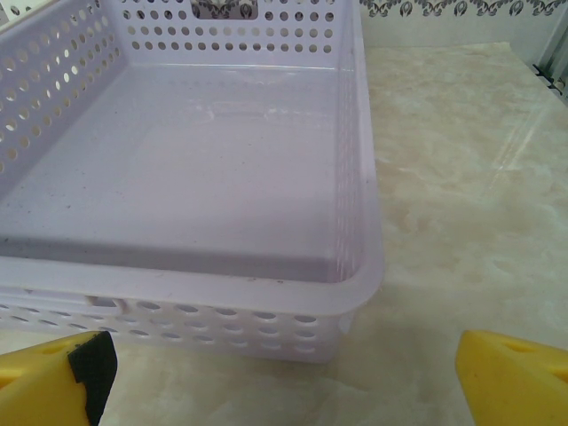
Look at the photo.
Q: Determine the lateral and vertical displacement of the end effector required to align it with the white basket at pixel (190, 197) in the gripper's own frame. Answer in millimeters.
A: 65 left; 21 down
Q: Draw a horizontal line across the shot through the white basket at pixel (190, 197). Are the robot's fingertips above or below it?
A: below
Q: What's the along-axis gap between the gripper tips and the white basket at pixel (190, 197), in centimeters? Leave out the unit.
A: 15.6
